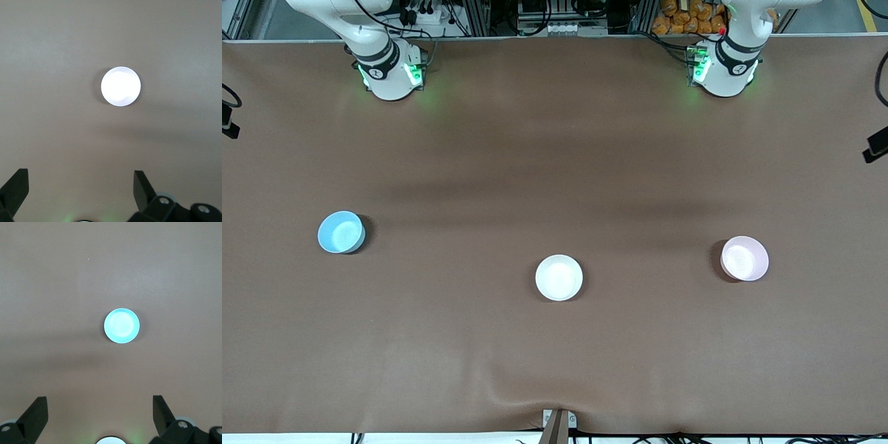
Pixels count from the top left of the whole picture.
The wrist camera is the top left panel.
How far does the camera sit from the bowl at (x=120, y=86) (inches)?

Estimated at 22.6 in.

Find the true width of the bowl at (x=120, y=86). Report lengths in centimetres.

12.4 cm

